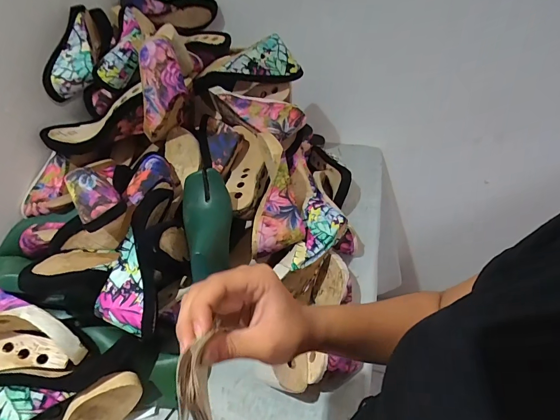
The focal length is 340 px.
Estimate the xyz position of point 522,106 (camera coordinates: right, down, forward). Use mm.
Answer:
(605, -258, 859)

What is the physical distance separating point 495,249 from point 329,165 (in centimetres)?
68.0

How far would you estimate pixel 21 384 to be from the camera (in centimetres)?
44.7

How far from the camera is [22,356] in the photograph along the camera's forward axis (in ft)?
1.68

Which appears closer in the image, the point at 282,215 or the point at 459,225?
the point at 282,215

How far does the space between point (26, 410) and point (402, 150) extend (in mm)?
891

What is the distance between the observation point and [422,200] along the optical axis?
1.03 metres

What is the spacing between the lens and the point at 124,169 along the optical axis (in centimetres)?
63.1

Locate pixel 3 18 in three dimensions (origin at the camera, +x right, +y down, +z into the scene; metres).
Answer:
(-0.478, -0.331, 0.595)

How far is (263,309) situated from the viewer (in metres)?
0.25

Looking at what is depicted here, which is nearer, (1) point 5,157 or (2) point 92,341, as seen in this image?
(2) point 92,341

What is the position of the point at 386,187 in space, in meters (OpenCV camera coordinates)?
(0.303, -0.066, 0.982)

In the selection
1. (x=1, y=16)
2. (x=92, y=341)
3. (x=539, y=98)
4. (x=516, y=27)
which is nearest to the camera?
(x=92, y=341)

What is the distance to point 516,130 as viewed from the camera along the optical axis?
0.90 meters

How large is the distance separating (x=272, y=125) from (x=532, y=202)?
2.852ft

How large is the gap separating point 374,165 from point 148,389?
2.378 feet

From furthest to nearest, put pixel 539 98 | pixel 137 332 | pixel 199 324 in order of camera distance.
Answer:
pixel 539 98 → pixel 137 332 → pixel 199 324

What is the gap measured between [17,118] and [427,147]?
3.018 ft

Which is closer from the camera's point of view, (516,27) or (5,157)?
(5,157)

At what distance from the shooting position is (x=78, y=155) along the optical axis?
700 millimetres

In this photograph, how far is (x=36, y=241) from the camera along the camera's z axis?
1.806 feet

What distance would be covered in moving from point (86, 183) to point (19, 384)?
0.895 ft

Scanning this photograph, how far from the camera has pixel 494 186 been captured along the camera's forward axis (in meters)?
1.01
